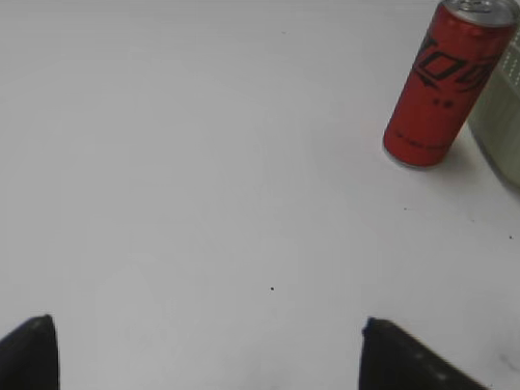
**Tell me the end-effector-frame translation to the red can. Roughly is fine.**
19 cm right, 3 cm up, 32 cm forward

